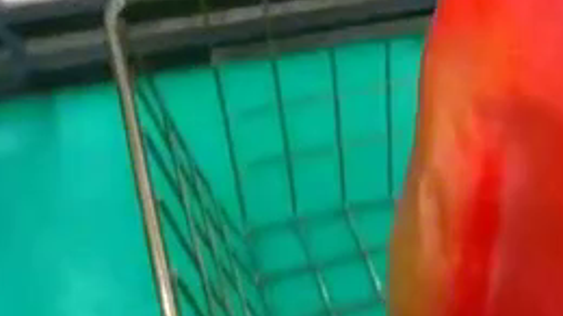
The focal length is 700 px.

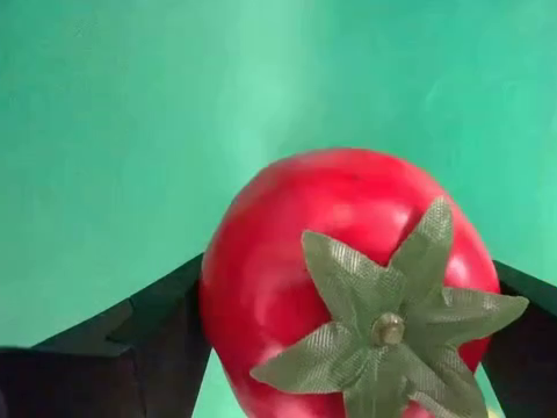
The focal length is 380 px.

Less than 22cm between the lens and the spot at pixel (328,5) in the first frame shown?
No.
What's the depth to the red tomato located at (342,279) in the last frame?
Approx. 7.1cm.
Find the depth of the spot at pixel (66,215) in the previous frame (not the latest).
Approx. 37.6cm.
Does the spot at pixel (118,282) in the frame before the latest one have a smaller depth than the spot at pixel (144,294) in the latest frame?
No.
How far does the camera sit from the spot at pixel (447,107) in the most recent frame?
Approx. 20.9cm.
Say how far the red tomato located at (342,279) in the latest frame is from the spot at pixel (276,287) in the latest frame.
Approx. 1.4cm.
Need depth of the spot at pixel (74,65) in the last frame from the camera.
Approx. 22.4cm.
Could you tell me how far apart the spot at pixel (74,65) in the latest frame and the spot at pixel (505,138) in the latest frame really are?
Approx. 25.0cm.
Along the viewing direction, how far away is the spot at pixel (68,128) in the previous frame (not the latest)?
Approx. 42.3cm.
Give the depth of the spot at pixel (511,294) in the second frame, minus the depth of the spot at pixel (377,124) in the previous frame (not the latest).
-32.8cm.
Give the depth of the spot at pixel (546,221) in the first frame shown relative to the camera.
Approx. 7.0cm.
